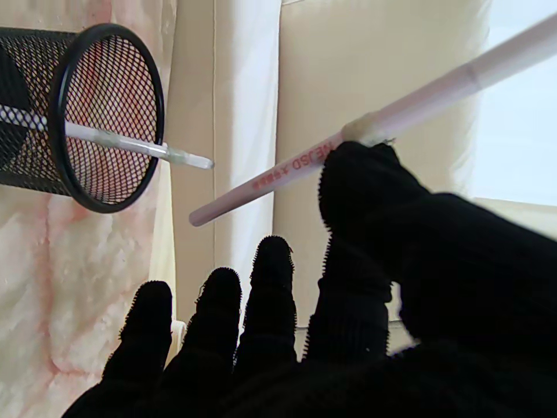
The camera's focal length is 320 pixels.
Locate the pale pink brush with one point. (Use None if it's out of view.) (400,110)
